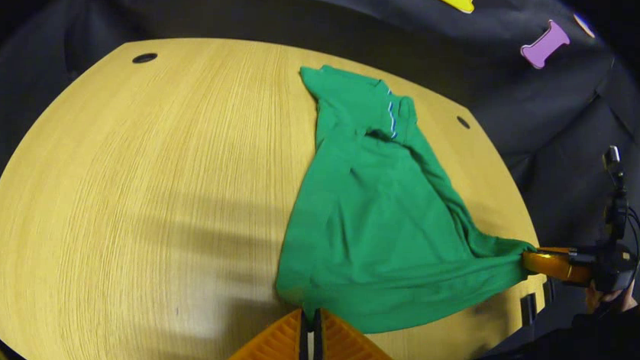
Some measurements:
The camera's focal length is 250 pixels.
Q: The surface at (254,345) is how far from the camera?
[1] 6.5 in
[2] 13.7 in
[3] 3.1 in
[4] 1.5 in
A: [3]
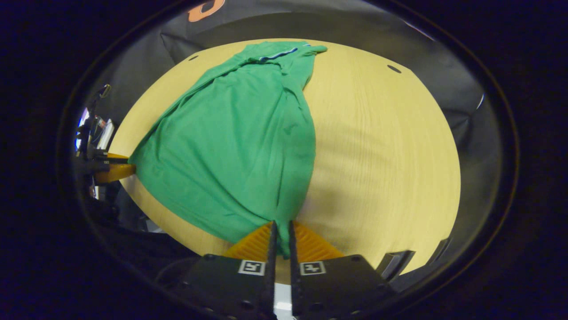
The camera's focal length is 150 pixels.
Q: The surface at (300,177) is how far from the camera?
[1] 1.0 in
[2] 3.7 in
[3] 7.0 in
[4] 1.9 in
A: [3]
